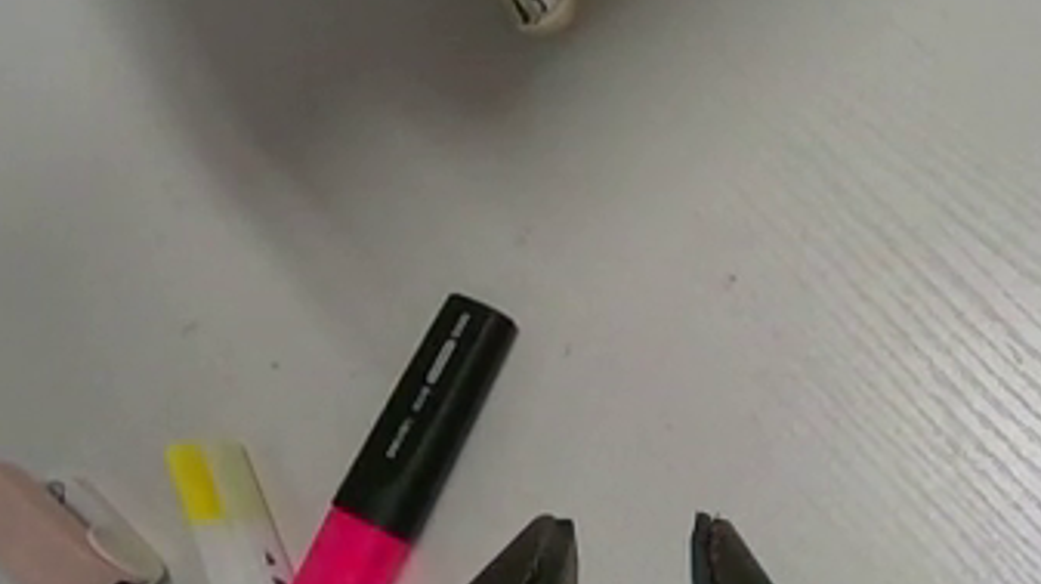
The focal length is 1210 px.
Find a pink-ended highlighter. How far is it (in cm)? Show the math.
Location: (390, 489)
Endpoints: (366, 447), (440, 484)
Span in pixels = √((440 - 366)² + (484 - 447)²) = 83 px
Physical span ≈ 2.5 cm
Depth = focal length · physical span / span in pixels = 1210 · 2.5 / 83 = 36.4 cm
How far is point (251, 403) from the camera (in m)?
0.392
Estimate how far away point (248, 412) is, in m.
0.391
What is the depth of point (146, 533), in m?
0.391
